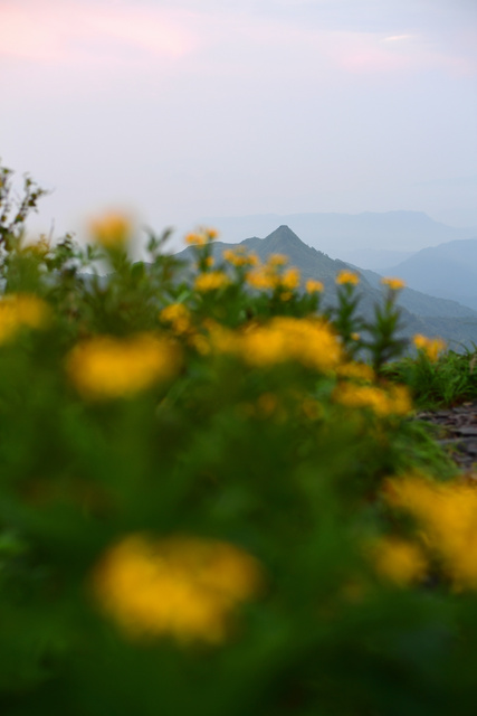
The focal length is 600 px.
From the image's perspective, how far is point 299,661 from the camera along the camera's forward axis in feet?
2.53

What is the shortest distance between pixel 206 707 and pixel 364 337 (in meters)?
3.80

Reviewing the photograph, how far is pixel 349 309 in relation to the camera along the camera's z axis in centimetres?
372

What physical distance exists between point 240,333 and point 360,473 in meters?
0.76

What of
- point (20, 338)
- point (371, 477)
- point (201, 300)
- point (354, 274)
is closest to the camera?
point (20, 338)

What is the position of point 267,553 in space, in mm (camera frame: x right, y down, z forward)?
(49, 330, 1010)

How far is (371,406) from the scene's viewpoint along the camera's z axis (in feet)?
7.42

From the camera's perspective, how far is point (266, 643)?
25.0 inches

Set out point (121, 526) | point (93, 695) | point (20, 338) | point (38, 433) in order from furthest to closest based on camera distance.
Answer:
1. point (20, 338)
2. point (38, 433)
3. point (121, 526)
4. point (93, 695)

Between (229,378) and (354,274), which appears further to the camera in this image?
(354,274)

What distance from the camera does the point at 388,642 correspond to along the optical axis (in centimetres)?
94

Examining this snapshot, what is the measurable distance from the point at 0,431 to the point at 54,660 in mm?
660

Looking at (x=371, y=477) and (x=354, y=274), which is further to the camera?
(x=354, y=274)

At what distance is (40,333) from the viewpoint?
71.4 inches

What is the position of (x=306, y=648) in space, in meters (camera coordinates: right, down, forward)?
(0.08, 0.35, 0.72)

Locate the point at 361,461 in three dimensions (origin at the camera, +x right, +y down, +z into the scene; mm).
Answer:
(484, 407, 2354)

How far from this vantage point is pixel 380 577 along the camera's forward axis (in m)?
0.94

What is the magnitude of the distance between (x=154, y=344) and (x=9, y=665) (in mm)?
1031

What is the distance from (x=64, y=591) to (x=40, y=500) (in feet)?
1.24

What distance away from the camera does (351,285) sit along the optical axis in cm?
373

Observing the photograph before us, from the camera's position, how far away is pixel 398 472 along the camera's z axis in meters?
2.39

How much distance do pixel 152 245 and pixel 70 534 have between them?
7.65ft
